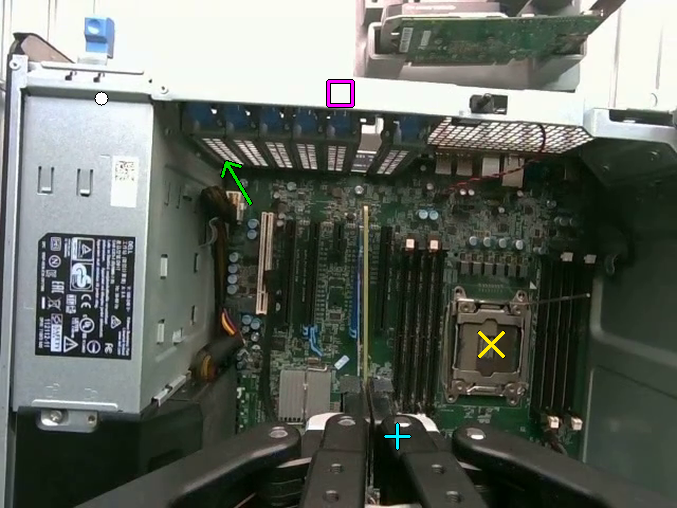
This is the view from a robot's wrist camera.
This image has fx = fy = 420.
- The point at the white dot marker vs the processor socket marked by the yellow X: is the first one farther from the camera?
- No
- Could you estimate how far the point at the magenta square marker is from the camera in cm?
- 21.0 cm
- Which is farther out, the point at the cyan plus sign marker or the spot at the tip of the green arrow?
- The spot at the tip of the green arrow
